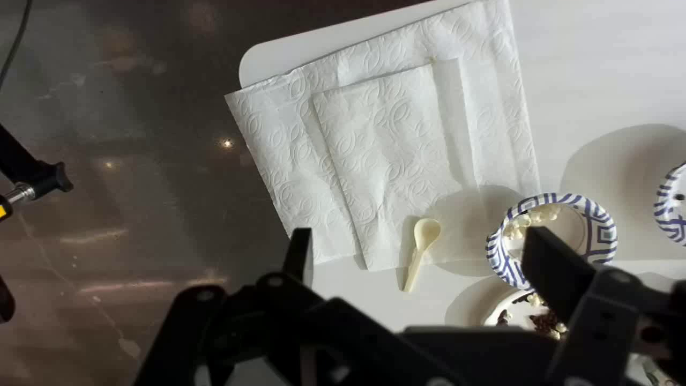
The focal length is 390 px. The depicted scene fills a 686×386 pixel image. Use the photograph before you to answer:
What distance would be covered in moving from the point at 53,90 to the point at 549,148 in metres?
1.638

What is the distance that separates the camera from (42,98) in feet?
4.722

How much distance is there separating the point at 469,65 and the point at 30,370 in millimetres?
2982

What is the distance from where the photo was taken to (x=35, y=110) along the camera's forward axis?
1.464 m

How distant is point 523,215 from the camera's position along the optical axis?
50.4 cm

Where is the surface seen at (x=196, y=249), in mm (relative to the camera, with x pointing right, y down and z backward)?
(-621, 225, -1629)

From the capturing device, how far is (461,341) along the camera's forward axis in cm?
9.2

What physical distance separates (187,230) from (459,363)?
164.8 cm

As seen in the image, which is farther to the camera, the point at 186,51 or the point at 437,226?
the point at 186,51

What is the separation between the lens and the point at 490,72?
1.456 feet

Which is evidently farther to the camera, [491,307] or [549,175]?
[491,307]

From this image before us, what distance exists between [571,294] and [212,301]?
11.1 cm

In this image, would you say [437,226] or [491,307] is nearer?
[437,226]

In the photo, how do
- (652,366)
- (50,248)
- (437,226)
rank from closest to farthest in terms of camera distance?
(437,226) < (652,366) < (50,248)

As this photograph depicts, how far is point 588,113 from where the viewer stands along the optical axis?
44.6 centimetres

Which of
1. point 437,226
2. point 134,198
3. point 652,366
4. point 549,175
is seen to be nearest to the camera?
point 549,175

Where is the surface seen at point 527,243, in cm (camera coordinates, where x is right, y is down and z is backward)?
(7.3, 1.9, -15.8)

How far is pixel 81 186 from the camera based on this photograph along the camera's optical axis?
1.584 meters

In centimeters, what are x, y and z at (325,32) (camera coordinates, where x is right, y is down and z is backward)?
(-2.4, -18.9, -45.7)

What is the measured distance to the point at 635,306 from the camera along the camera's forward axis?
98 mm

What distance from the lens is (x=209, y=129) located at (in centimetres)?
134.3

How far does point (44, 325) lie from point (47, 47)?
1.513 meters

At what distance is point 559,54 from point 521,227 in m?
0.213
